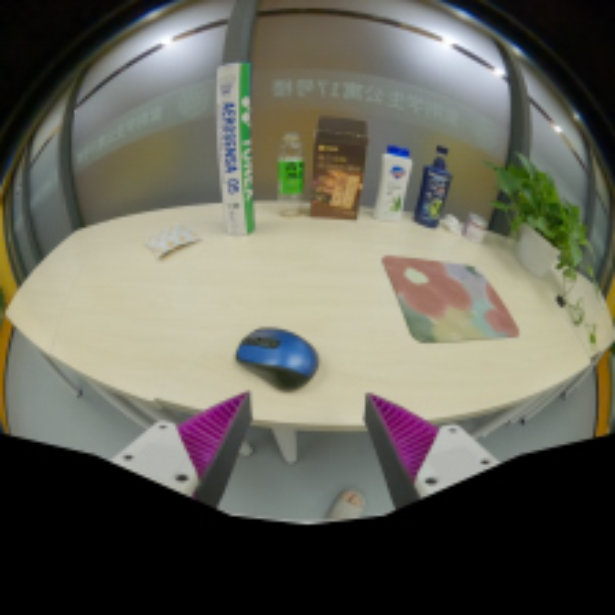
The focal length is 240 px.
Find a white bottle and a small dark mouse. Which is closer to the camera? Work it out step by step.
White bottle: at (396, 171), depth ≈ 47.8 cm
Small dark mouse: at (284, 361), depth ≈ 23.5 cm
Depths: 23.5 < 47.8
Answer: small dark mouse
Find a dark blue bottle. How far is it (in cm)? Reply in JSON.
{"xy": [437, 179], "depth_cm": 48.0}
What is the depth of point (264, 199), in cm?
73.7
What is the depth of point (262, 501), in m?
0.667
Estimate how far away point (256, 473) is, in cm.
75.4
